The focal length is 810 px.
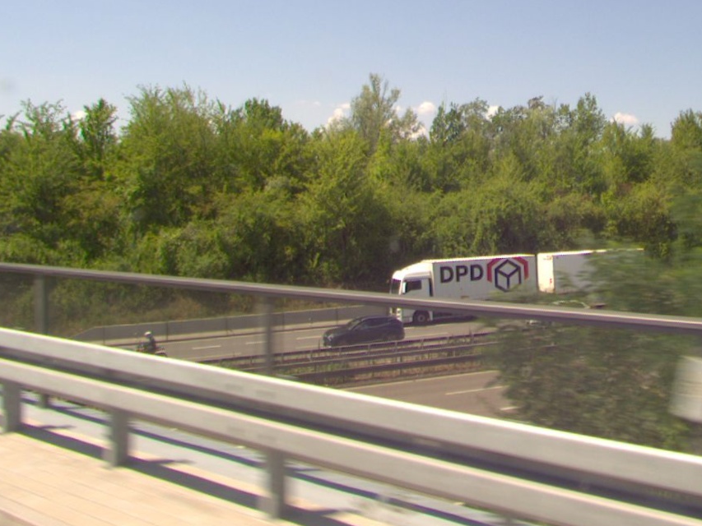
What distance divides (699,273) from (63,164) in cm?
5732

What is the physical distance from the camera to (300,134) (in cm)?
6397

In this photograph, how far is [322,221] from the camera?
5774cm

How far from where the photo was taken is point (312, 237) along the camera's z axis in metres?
59.4

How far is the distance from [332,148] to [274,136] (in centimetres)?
743

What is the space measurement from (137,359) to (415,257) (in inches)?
2155

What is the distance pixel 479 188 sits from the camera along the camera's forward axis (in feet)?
218

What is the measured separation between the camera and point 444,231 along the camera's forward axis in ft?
196

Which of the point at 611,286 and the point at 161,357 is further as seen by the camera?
the point at 611,286

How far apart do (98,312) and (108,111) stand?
2518 inches

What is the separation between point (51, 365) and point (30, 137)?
5929 centimetres

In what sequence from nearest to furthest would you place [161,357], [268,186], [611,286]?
[161,357] → [611,286] → [268,186]

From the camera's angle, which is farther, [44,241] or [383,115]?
[383,115]

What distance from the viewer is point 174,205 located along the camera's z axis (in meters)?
61.8

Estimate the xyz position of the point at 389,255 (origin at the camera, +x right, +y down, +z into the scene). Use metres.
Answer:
(2.92, -0.55, 59.55)

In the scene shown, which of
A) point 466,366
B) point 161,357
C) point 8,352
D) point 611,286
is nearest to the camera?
point 161,357

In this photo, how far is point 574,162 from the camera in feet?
222

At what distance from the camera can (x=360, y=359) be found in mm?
37581

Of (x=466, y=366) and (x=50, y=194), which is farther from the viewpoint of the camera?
(x=50, y=194)

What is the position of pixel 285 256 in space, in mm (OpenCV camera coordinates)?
(-4333, -496, 58354)

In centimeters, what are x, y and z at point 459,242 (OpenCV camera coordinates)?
(815, -145, 5998)

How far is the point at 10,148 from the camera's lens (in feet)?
208

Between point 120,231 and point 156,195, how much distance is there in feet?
19.5
